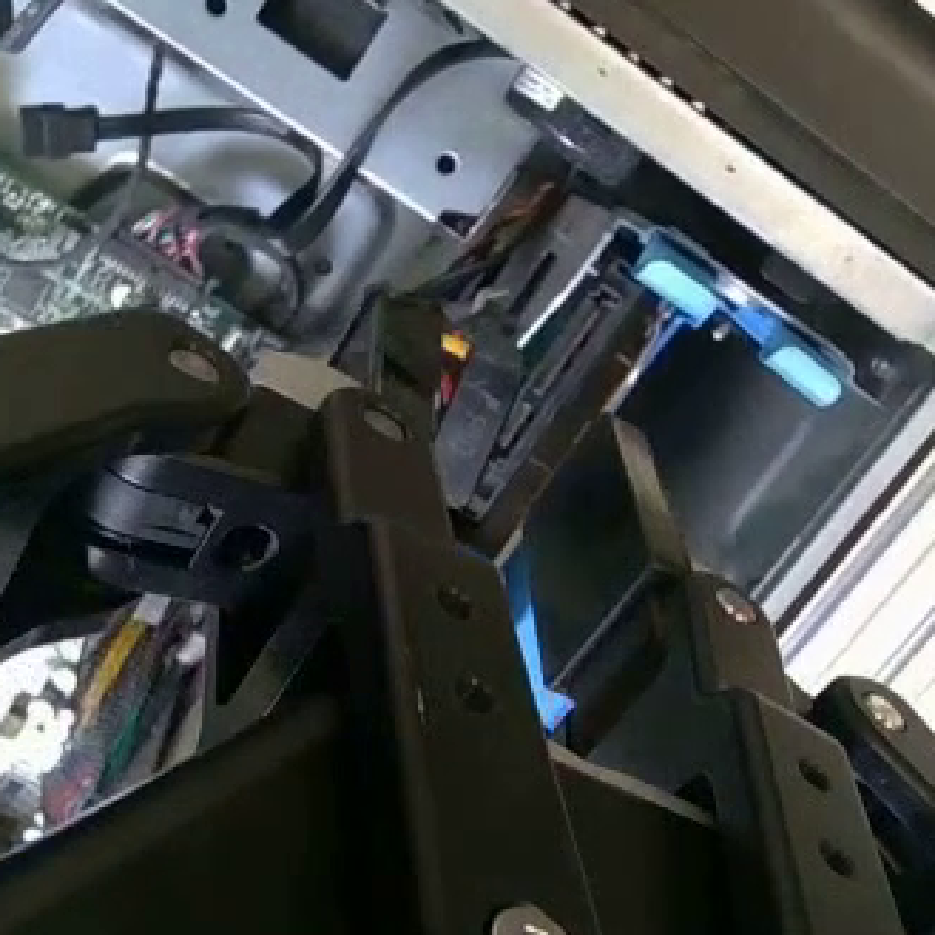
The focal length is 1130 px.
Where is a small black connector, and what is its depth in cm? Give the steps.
Location: (55, 132)
Opposite edges: (21, 130), (100, 130)
Apparent span = 100 − 21 = 79 px
Real span ≈ 2.0 cm
Depth = focal length × real span ÷ apparent span = 1130 × 2.0 ÷ 79 = 28.6 cm
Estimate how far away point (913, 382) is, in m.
0.219
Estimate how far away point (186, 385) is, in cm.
10.5
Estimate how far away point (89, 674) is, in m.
0.301
